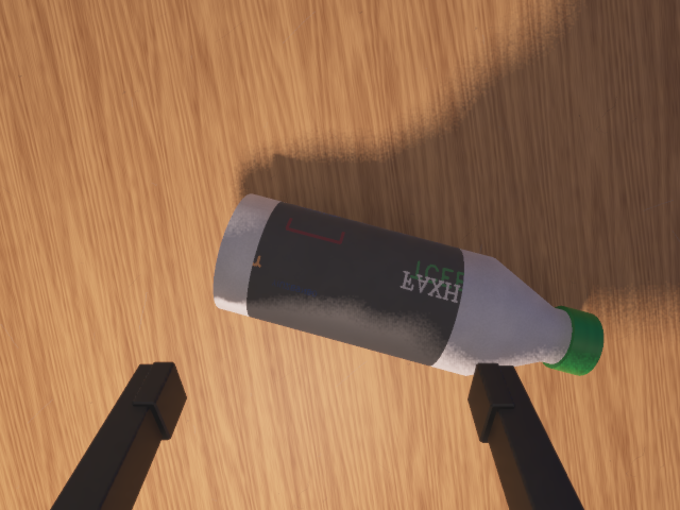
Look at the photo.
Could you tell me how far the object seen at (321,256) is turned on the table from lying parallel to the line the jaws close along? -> 15°.
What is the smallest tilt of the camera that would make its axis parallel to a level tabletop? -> 83°.
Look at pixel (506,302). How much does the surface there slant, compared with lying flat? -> 36°.
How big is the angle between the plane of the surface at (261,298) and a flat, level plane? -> 26°.
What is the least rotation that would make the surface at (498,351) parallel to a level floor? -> 30°.
